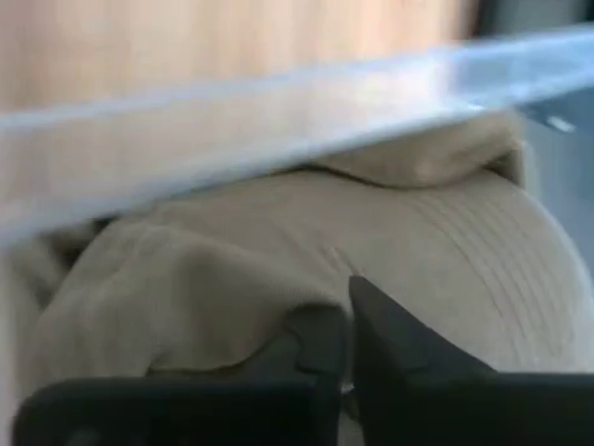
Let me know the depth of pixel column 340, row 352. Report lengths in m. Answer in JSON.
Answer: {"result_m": 0.071}
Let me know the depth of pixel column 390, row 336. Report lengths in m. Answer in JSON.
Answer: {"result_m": 0.071}
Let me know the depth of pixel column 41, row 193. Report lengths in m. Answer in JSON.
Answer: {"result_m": 0.167}
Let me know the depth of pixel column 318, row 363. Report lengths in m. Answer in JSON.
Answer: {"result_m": 0.062}
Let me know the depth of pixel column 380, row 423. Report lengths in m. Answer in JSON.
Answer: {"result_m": 0.072}
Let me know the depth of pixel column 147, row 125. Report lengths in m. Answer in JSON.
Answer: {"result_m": 0.182}
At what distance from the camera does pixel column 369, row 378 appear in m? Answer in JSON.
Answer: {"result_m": 0.078}
